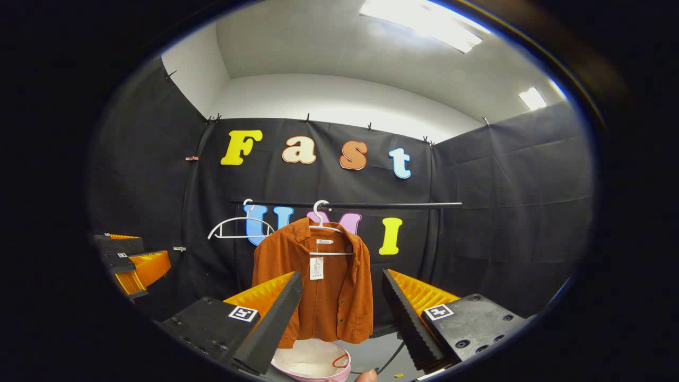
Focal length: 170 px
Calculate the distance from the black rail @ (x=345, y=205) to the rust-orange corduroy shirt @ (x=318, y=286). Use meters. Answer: 0.333 meters
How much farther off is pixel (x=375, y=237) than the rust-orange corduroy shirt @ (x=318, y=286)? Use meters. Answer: 0.584 meters
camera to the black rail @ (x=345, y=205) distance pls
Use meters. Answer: 0.515 meters
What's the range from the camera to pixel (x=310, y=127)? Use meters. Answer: 1.168 meters
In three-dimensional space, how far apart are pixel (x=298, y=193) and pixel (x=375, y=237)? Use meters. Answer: 0.603 meters
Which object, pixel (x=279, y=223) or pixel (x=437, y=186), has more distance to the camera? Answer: pixel (x=437, y=186)
